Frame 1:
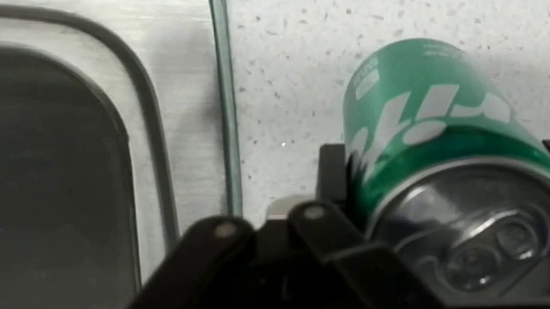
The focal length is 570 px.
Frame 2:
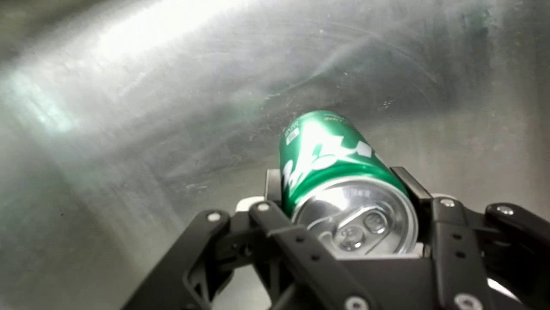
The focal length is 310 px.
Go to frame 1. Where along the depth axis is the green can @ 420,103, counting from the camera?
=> 15.0 centimeters
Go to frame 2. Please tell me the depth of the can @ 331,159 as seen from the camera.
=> 14.0 centimeters
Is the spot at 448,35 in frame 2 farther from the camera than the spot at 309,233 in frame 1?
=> yes
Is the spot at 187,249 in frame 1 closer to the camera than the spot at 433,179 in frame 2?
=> yes
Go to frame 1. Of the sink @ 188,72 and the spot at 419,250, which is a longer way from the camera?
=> the sink @ 188,72
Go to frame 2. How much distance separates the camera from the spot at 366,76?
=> 24.7 centimeters
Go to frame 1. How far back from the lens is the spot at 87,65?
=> 25.8 centimeters
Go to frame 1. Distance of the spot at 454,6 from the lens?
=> 24.4 centimeters
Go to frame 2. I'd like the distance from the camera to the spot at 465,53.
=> 24.1 centimeters
